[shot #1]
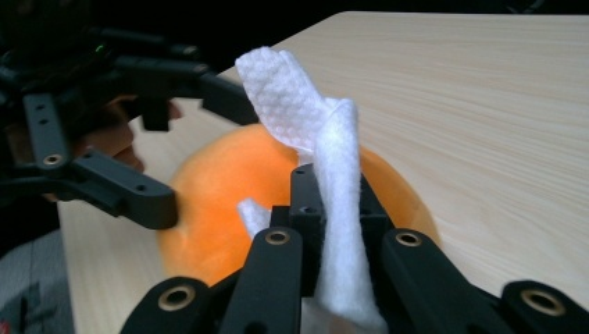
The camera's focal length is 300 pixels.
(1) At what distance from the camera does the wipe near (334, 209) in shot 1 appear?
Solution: 8.0 centimetres.
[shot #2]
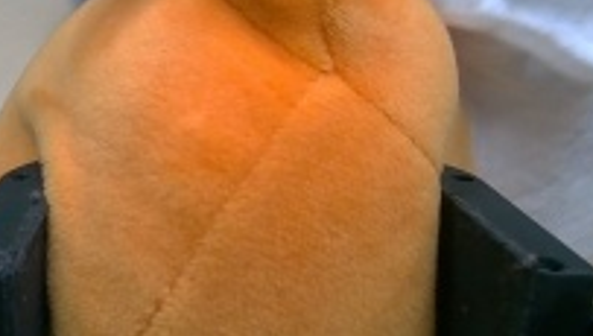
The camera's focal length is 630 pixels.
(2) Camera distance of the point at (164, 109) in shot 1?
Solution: 17.9 centimetres.
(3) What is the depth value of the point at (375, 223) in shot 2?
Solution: 8.2 centimetres.
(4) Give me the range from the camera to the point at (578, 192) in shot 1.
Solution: 19.0 centimetres.
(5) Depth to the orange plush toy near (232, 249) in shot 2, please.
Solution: 7.7 centimetres.
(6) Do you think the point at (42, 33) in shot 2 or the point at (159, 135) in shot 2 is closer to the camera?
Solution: The point at (159, 135) in shot 2.
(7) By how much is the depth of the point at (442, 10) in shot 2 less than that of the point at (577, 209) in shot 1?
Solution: 7.1 centimetres.
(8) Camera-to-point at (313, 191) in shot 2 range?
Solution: 7.9 centimetres.
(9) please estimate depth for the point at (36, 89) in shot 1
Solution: 14.2 centimetres.
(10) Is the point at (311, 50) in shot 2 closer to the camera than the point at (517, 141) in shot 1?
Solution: Yes.
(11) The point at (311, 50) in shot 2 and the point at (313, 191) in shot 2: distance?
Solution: 1.8 centimetres.
